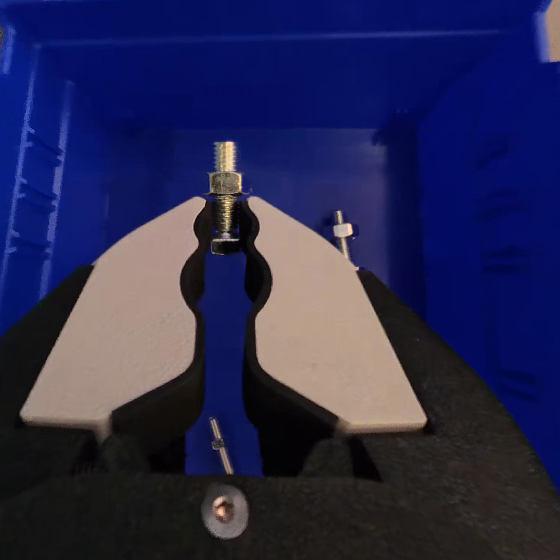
### What's the spatial distance between the surface at [461, 129] and the surface at [554, 232]? Use centimeters. Leave out the unit.
7.4

### Check the photo: how much farther is the surface at [26, 170] than the surface at [145, 266]? Use centimeters. Leave out the unit.
6.7

### Estimate the distance from the camera to the surface at [461, 129]. Use centimeters. Leave out the unit.
19.6

### Please identify which of the surface at [554, 232] and the surface at [71, 374] is nearest the camera.
surface at [71, 374]

### how far away is the surface at [152, 294] from the camera in this shot
Use centimeters. Leave out the unit.
8.6

### Let me know the depth of the surface at [12, 172]. Use centimeters. Leave out the unit.
15.3

### How much distance lies between the surface at [26, 170] and the surface at [152, 294], point to point? Use centimeters. Leave out the unit.
12.2

